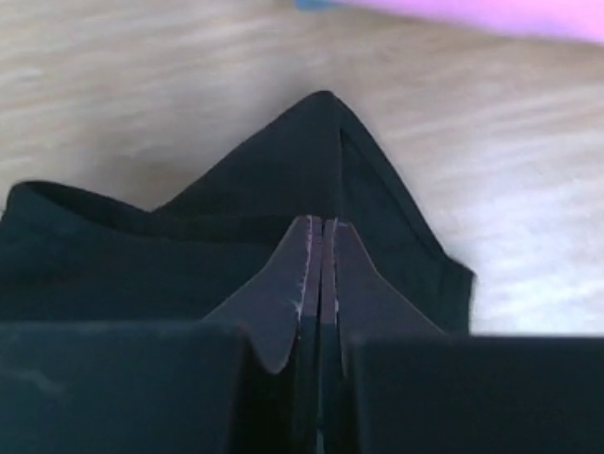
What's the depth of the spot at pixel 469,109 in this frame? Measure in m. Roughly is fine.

0.29

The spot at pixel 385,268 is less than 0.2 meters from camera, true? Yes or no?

No.

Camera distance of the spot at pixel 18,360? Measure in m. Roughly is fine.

0.04

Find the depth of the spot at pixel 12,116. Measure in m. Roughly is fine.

0.31

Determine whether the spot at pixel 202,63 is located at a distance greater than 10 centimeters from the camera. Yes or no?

Yes.

